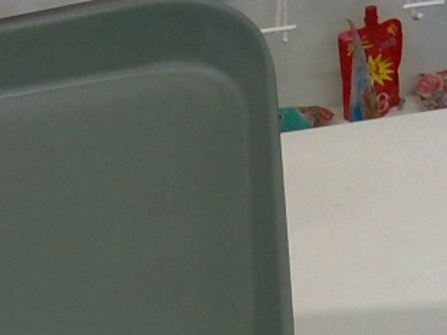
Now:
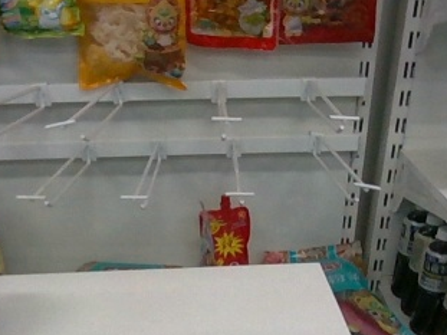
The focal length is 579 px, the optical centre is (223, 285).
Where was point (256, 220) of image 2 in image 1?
[409, 35]
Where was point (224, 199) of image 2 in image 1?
[370, 11]
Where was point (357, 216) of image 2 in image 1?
out of view
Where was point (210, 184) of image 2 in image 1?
out of view
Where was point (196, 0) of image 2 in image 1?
out of view
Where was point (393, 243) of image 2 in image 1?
out of view
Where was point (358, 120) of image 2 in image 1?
out of view
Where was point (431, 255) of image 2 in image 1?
out of view
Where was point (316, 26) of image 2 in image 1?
out of view
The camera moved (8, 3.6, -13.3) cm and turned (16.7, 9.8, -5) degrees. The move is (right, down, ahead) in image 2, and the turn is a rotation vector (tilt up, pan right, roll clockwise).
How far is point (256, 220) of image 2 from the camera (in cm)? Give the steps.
Match in image 1: (409, 35)
Lens distortion: small
Without the rotation = (409, 35) rotated by (-16.7, -9.8, 5) degrees = (306, 234)
Shift in x = 306 - 256 = 50 px
Pixels from centre = 306 - 223 = 83 px
Depth = (focal length × move right - pixels from centre × move ahead) / shift = (579 × 8 - 83 × (-13.3)) / 50 = (4632 - (-1103.9)) / 50 = 5735.9 / 50 = 114.7 cm
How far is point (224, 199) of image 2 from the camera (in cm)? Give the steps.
Match in image 1: (370, 11)
Lens distortion: small
Without the rotation = (370, 11) rotated by (-16.7, -9.8, 5) degrees = (274, 210)
Shift in x = 274 - 224 = 50 px
Pixels from centre = 274 - 223 = 51 px
Depth = (focal length × move right - pixels from centre × move ahead) / shift = (579 × 8 - 51 × (-13.3)) / 50 = (4632 - (-678.3)) / 50 = 5310.3 / 50 = 106.2 cm
